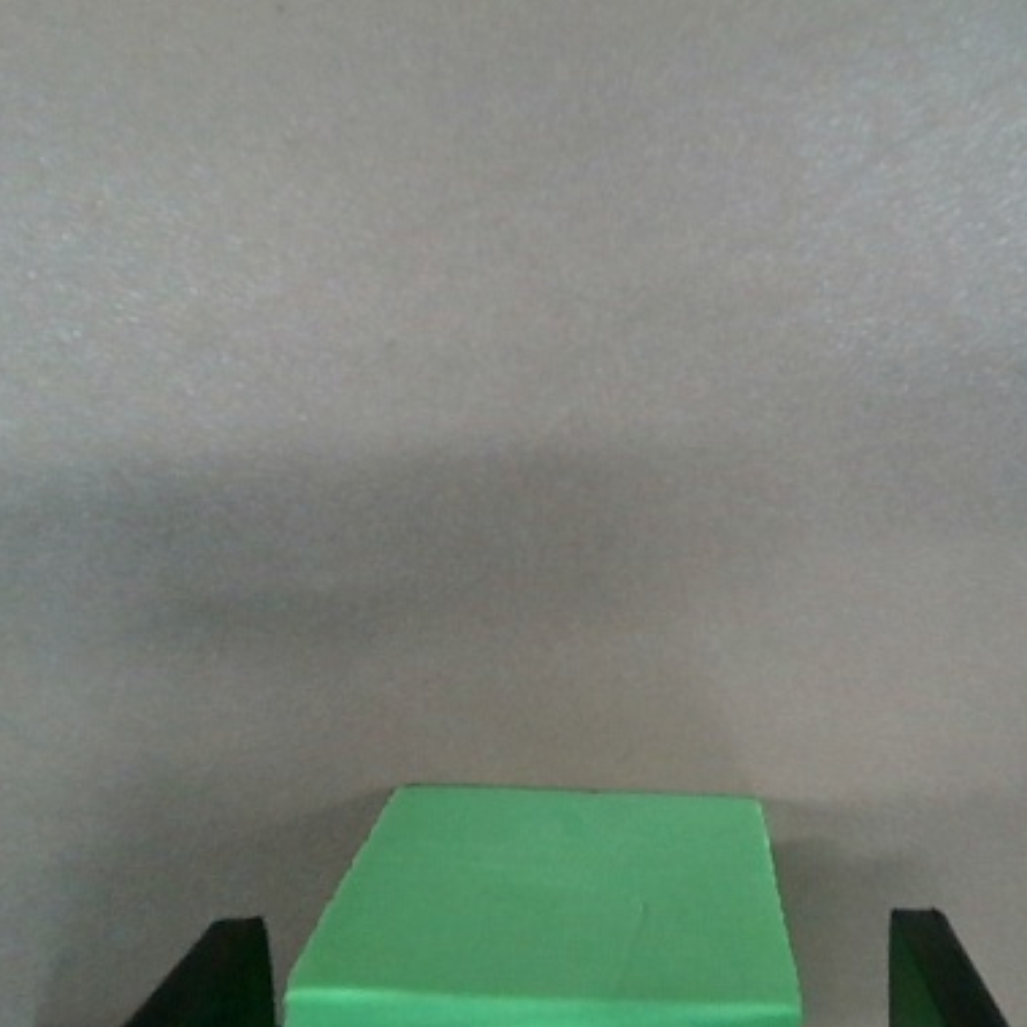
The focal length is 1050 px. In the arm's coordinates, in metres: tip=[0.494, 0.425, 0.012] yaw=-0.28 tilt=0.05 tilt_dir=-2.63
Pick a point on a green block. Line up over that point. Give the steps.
Green block: at (543, 995)
Where the gripper would land: (582, 933)
Error right in the picture ≈ 0.001 m
Error up in the picture ≈ 0.019 m, after correcting for the viewing angle (in raw pixels, the point is below the landing spot)
Picture right, in the arm's axes = (cos(yaw), sin(yaw)) = (cos(-0.28), sin(-0.28)) = (0.961, -0.276)
Picture up, in the arm's axes = (-sin(yaw), cos(yaw)) = (0.276, 0.961)
Move = error right · picture right + error up · picture up = 0.001 · (0.961, -0.276) + 0.019 · (0.276, 0.961) = (0.006, 0.018) m
Target = tip + move = (0.494, 0.425) + (0.006, 0.018) = (0.500, 0.443) m
Distance to move = √(0.006² + 0.018²) = 0.019 m
Lined up before moving (within 0.02 m)? 0.019 < 0.02, so yes
